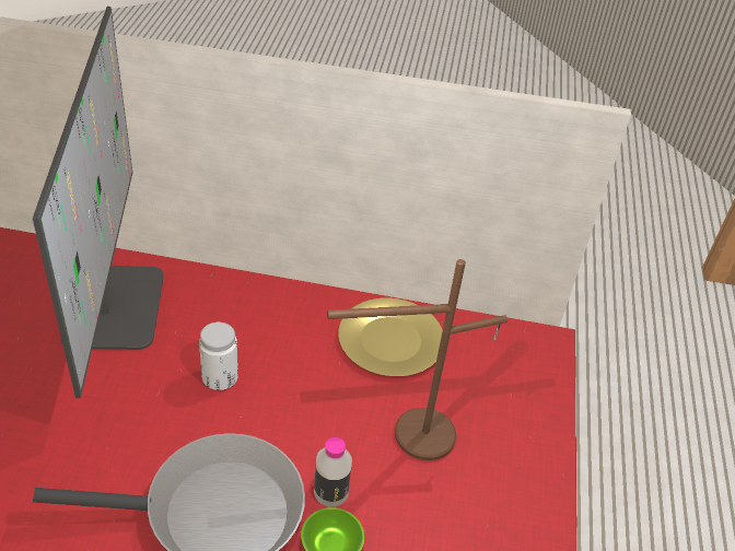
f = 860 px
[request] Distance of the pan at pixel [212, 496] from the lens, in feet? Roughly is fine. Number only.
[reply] 4
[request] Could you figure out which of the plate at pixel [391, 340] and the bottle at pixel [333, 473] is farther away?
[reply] plate
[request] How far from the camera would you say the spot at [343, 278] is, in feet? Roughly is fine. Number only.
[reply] 7
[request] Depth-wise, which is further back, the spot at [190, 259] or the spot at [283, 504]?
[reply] spot at [190, 259]
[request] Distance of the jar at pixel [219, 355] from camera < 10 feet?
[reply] Yes
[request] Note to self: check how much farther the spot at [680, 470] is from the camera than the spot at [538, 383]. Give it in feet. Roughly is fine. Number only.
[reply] 3
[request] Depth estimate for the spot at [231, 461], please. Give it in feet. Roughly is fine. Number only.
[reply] 5
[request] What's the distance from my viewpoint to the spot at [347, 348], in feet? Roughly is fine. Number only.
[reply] 5
